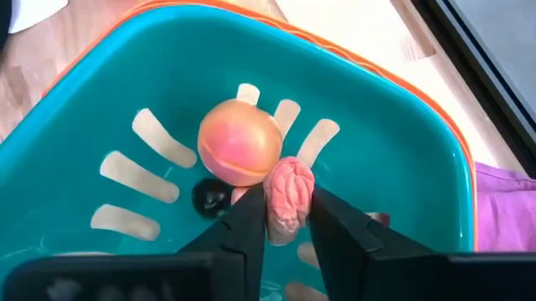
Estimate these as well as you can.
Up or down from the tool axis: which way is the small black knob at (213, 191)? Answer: Move the gripper down.
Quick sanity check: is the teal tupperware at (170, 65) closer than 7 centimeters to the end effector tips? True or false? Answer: false
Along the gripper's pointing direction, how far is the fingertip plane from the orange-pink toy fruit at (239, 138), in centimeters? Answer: Roughly 5.1 centimeters ahead of the tips.
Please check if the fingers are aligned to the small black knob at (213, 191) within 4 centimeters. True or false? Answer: false
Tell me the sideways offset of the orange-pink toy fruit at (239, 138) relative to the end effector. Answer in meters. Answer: Estimate: 0.026 meters to the left.
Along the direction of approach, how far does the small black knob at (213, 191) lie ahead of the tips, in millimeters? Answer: The small black knob at (213, 191): 54 millimeters.
